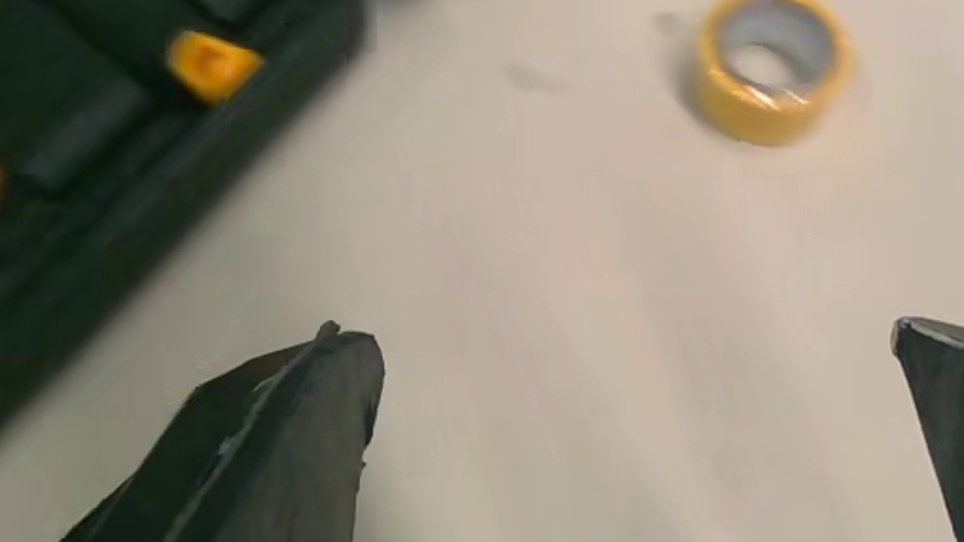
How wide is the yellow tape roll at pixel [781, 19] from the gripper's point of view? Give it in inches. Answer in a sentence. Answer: For the yellow tape roll at pixel [781, 19], the width is 1.7 in.
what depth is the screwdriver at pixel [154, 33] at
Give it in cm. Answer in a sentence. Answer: Measured from the camera, the screwdriver at pixel [154, 33] is 20.9 cm away.
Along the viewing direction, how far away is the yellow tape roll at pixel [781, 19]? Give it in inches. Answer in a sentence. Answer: The yellow tape roll at pixel [781, 19] has a depth from the camera of 8.8 in.
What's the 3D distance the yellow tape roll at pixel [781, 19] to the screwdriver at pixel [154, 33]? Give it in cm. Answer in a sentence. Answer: As the crow flies, the yellow tape roll at pixel [781, 19] to the screwdriver at pixel [154, 33] is 18.2 cm.
